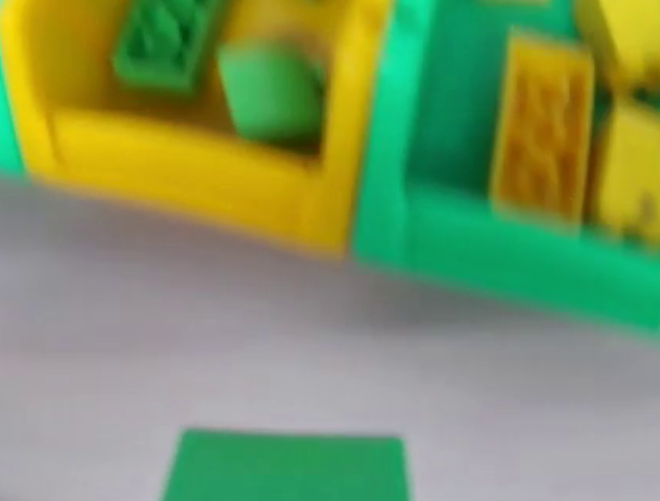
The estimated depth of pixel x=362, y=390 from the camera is 22.5cm.
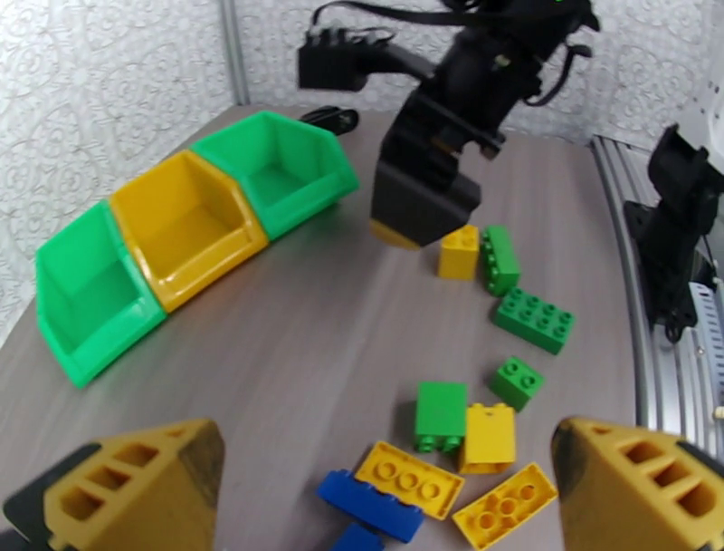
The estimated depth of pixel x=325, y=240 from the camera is 38.7cm.
